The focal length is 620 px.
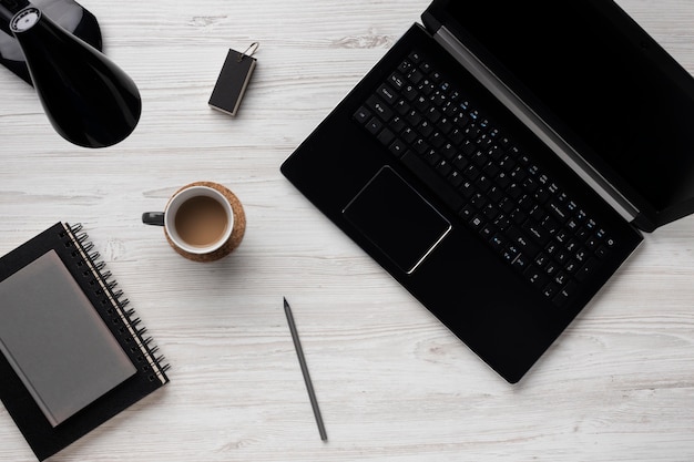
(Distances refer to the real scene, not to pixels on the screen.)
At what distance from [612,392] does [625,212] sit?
24cm

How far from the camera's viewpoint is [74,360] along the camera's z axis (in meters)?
0.75

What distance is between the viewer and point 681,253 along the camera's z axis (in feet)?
2.76

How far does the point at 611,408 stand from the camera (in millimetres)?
825

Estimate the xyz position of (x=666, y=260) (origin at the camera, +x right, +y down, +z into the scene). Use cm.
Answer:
(43, 4, 84)

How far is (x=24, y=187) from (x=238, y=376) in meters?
0.36

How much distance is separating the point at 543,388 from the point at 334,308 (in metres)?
0.30

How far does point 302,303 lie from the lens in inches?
31.7

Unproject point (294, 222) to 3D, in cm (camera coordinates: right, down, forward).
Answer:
(-7, -1, 81)

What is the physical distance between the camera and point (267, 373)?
0.80m

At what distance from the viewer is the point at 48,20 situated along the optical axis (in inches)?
20.4

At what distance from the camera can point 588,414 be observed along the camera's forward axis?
32.3 inches

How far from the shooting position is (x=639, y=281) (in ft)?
2.74

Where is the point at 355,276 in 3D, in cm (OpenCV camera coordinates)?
(1, 6, 81)

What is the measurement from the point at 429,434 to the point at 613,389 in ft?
0.83

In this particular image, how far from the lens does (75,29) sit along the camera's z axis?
0.78 meters

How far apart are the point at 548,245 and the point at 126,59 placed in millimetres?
598

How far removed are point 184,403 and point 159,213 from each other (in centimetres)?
25
